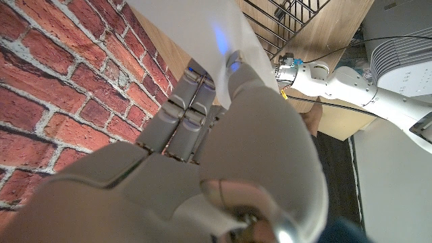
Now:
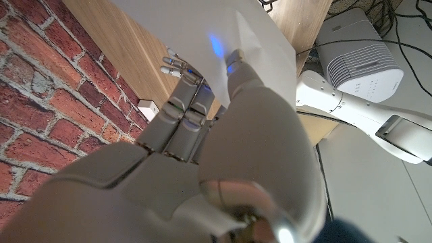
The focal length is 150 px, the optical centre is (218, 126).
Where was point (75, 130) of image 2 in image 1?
[141, 114]
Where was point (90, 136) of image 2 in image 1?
[149, 118]
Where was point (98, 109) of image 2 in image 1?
[154, 97]
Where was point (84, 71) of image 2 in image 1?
[146, 67]
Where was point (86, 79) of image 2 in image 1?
[147, 74]
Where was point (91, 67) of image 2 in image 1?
[150, 63]
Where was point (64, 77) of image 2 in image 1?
[134, 73]
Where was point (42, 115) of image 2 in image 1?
[123, 103]
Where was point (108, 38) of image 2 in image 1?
[163, 38]
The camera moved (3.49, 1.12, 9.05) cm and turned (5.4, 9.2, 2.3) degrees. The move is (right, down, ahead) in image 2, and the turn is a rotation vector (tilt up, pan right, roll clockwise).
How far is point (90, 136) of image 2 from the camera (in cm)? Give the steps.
In image 1: (149, 118)
Lens distortion: small
With the camera's turn undone = (149, 118) rotated by (-5.4, -9.2, -2.3) degrees = (117, 136)
Disparity in x = 117 − 90 = 27 px
Pixels from centre = 117 − 218 = -101 px
Depth = (focal length × move right − pixels from centre × move ahead) ÷ disparity = (150 × 3.49 − (-101) × 9.05) ÷ 27 = (523.5 − (-914.05)) ÷ 27 = 1437.55 ÷ 27 = 53.2 cm
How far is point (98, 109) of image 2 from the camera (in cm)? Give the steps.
In image 1: (154, 97)
Lens distortion: small
With the camera's turn undone = (154, 97) rotated by (-5.4, -9.2, -2.3) degrees = (123, 113)
Disparity in x = 123 − 98 = 25 px
Pixels from centre = 123 − 218 = -95 px
Depth = (focal length × move right − pixels from centre × move ahead) ÷ disparity = (150 × 3.49 − (-95) × 9.05) ÷ 25 = (523.5 − (-859.75)) ÷ 25 = 1383.25 ÷ 25 = 55.3 cm
